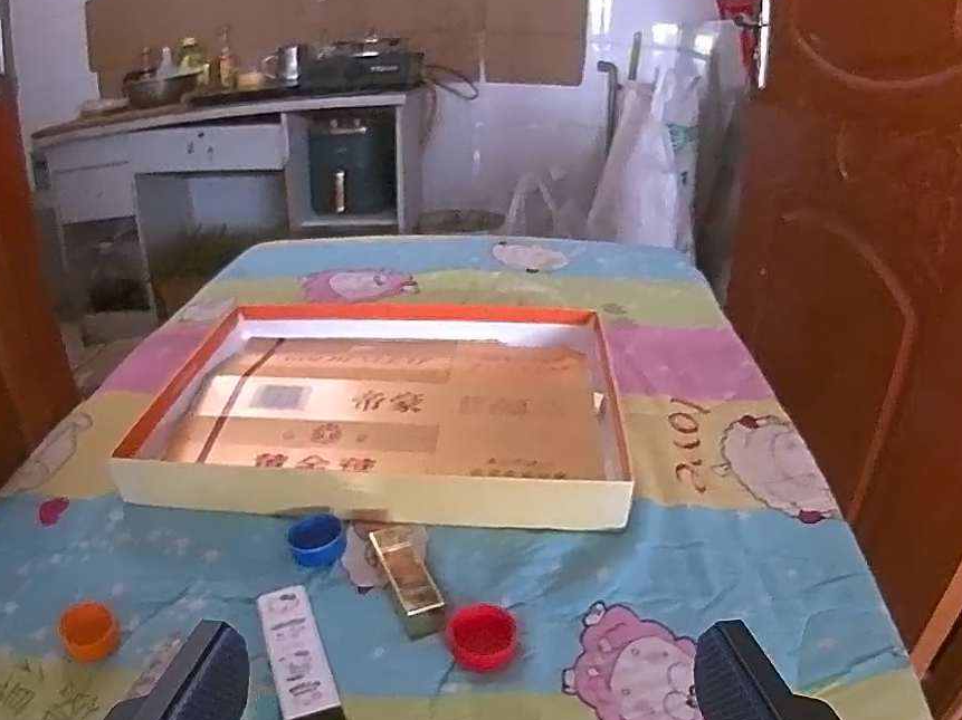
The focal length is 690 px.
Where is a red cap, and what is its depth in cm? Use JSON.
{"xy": [479, 635], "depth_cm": 30.1}
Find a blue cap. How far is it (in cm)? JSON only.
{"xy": [318, 539], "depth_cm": 35.8}
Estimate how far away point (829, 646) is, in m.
0.294
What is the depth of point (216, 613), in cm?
31.6
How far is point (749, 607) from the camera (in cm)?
31.9
